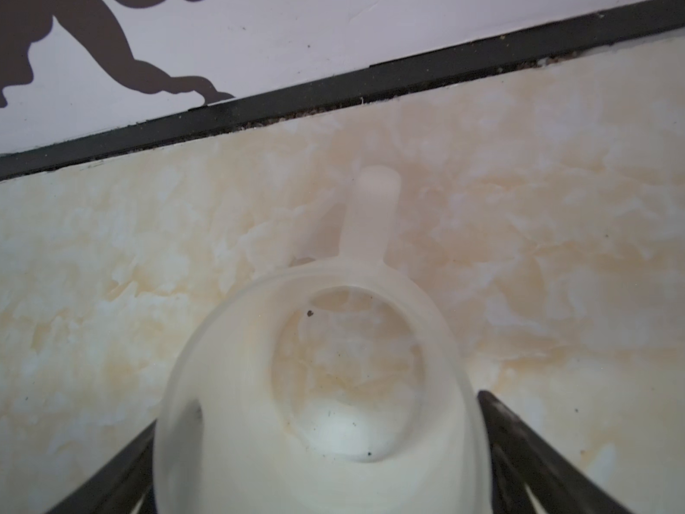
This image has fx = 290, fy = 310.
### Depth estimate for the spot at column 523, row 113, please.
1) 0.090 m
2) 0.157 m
2

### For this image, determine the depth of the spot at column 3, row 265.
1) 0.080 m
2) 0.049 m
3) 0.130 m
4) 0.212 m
4

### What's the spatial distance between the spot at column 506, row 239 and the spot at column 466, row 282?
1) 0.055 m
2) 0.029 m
2

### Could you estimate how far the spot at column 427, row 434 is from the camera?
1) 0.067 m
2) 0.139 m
2

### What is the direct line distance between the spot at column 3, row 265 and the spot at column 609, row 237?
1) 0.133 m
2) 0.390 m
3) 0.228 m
2

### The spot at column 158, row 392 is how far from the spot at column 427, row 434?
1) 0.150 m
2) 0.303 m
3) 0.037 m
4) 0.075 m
1

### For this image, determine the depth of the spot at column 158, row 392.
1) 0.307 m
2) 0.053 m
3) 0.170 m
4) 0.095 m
3

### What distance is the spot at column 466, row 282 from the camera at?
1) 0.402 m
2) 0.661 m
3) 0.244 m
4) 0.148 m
4

